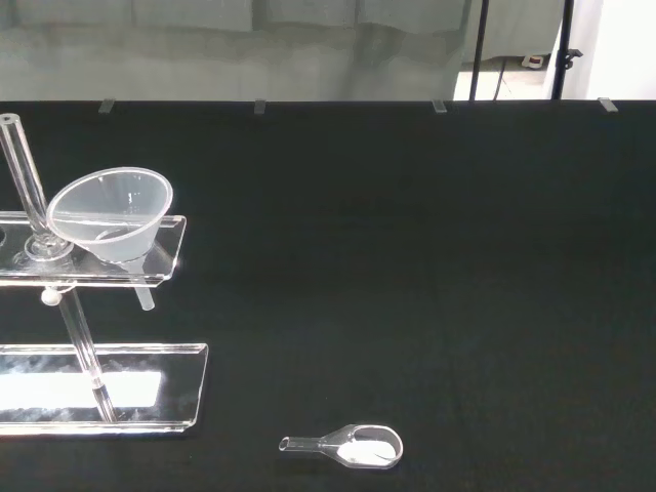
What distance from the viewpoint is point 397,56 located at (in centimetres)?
141.2

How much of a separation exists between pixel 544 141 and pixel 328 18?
59.4cm

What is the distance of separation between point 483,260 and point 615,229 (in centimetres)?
19.4

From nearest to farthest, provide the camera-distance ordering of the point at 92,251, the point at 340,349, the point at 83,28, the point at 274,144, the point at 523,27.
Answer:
the point at 92,251
the point at 340,349
the point at 274,144
the point at 83,28
the point at 523,27

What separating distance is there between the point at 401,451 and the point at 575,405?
0.583ft

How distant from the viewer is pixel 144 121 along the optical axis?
39.16 inches

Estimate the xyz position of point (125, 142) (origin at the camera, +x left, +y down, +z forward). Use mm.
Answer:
(307, -156, 942)

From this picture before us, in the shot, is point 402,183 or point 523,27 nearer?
point 402,183

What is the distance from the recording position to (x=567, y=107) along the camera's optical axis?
3.504 feet

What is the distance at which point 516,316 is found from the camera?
68.5 centimetres

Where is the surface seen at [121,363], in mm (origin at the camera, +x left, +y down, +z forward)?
(205, 114, 618)

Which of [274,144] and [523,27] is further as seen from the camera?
[523,27]

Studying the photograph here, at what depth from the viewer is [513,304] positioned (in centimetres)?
69.9

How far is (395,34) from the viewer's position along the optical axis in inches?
54.22

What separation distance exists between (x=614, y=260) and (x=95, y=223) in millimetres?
593

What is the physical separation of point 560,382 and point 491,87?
7.876 ft

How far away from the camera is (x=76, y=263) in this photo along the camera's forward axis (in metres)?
0.47

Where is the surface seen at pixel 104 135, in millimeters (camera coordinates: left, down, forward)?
(344, -169, 956)

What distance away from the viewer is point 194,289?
705mm

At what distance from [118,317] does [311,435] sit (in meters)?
0.25

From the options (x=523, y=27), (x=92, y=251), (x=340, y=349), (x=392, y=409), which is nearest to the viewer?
(x=92, y=251)

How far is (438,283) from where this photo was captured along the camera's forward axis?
28.43 inches

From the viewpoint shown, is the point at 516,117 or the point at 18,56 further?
the point at 18,56
